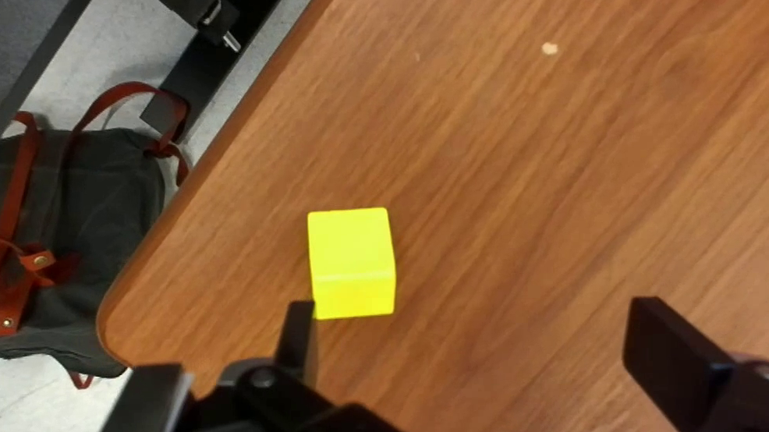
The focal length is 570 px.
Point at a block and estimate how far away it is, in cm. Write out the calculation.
Position in the image: (352, 259)
Edge pixels: (347, 210), (356, 316)
Span in pixels = sqrt((356 - 347)**2 + (316 - 210)**2) = 106 px
Actual span ~ 4.0 cm
Depth = focal length * actual span / span in pixels = 570 * 4.0 / 106 = 21.5 cm
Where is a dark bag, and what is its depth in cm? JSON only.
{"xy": [51, 220], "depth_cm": 72.3}
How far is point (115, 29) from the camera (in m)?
0.791
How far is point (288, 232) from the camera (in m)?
0.214
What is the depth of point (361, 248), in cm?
19.9
